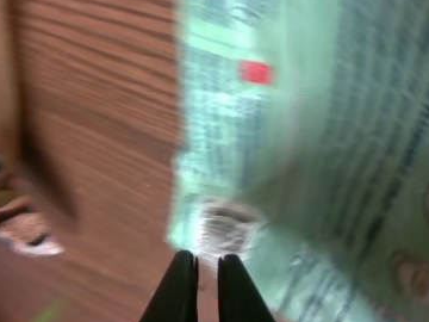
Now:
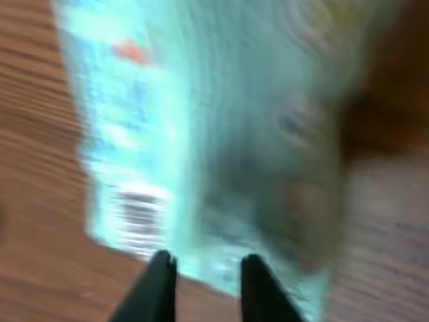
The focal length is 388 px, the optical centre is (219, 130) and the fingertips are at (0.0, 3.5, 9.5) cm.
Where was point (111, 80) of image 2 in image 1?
[220, 96]
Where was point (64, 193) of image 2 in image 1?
[144, 197]
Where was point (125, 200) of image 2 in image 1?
[220, 217]
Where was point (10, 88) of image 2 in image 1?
[95, 88]
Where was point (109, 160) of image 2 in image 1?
[199, 172]
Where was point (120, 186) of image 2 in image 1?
[214, 201]
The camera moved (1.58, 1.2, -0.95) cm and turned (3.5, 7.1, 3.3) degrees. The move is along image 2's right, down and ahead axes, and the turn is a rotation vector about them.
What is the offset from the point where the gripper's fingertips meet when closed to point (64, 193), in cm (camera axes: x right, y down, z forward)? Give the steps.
Match in image 1: (144, 197)
Lens distortion: small
Without the rotation = (144, 197) rotated by (-3.5, -7.1, -3.3) degrees = (96, 230)
Parallax in y = 230 - 193 = 37 px
Pixels from centre = 230 - 130 = 100 px
Depth = (focal length * move down - pixels from centre * move ahead) / parallax = (388 * 1.2 - 100 * (-0.95)) / 37 = (465.6 - (-95)) / 37 = 560.6 / 37 = 15.2 cm
Right of the camera = (x - centre x) * depth / focal length = (64 - 219) * 15.2 / 388 = -6.1 cm
Down from the camera = (y - centre y) * depth / focal length = (193 - 130) * 15.2 / 388 = 2.5 cm
Offset = (right, down, depth) - fingertips = (-6.1, 2.5, 15.2) - (0.0, 3.5, 9.5) = (-6.1, -1.0, 5.7) cm
Is that point where the fingertips would close? no
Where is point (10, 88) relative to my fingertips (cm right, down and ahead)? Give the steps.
Match in image 1: (95, 88)
Lens distortion: small
Without the rotation = (95, 88) rotated by (-3.5, -7.1, -3.3) degrees = (39, 119)
Parallax in y = 119 - 88 = 31 px
Pixels from centre = 119 - 130 = -11 px
Depth = (focal length * move down - pixels from centre * move ahead) / parallax = (388 * 1.2 - (-11) * (-0.95)) / 31 = (465.6 - 10.45) / 31 = 455.15 / 31 = 14.7 cm
Right of the camera = (x - centre x) * depth / focal length = (10 - 219) * 14.7 / 388 = -7.9 cm
Down from the camera = (y - centre y) * depth / focal length = (88 - 130) * 14.7 / 388 = -1.6 cm
Offset = (right, down, depth) - fingertips = (-7.9, -1.6, 14.7) - (0.0, 3.5, 9.5) = (-7.9, -5.1, 5.2) cm
Is that point where the fingertips would close? no
